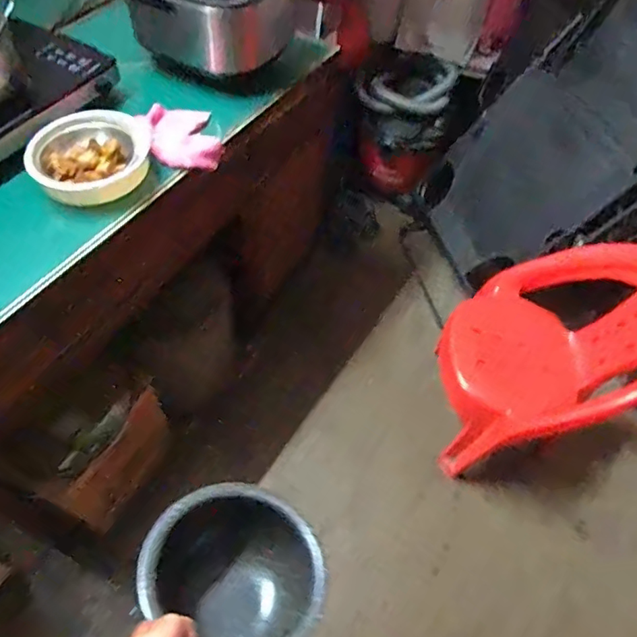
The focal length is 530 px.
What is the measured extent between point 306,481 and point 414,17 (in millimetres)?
1683

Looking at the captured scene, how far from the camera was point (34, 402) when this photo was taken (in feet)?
3.313

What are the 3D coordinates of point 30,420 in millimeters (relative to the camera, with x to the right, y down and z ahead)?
(-585, 207, 1032)

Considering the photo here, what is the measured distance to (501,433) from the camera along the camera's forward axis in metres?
1.369

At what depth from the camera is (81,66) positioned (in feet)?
3.393

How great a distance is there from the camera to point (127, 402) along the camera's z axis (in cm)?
125.4

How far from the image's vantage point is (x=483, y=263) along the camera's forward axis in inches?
70.27

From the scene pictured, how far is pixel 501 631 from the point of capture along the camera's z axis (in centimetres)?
134.5

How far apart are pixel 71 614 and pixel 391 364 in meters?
1.179

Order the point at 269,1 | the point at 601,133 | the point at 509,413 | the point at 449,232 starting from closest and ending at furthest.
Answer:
the point at 269,1, the point at 509,413, the point at 601,133, the point at 449,232

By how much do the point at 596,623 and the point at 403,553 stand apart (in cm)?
56.3

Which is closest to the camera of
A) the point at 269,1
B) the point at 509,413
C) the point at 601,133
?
the point at 269,1

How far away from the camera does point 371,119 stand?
6.771 ft

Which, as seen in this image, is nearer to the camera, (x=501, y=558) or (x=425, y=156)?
(x=501, y=558)

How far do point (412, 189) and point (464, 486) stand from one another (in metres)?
1.124

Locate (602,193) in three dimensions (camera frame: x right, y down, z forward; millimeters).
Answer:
(761, -337, 1494)

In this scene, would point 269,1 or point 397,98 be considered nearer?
point 269,1

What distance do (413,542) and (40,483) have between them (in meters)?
0.961

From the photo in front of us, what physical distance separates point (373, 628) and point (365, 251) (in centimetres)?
134.0

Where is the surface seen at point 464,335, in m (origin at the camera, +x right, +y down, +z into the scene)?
(0.392, 0.046, 1.469)

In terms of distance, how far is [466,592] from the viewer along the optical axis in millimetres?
1396

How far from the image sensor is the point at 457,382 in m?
1.395

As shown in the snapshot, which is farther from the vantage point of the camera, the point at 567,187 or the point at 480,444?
the point at 567,187
